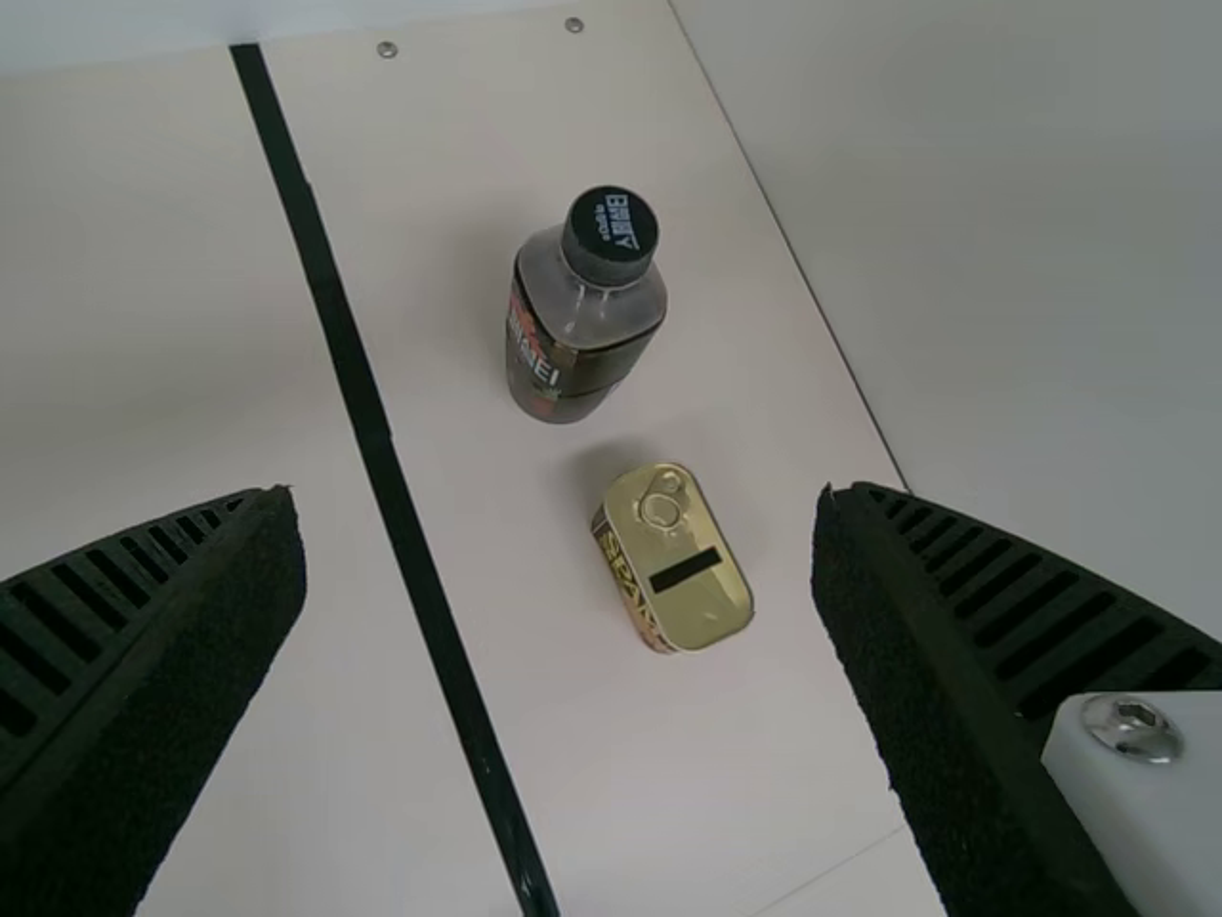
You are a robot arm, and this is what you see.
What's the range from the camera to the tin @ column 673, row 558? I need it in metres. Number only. 0.399
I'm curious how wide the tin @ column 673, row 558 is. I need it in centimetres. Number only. 6.4
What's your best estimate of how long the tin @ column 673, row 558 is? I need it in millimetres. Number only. 99
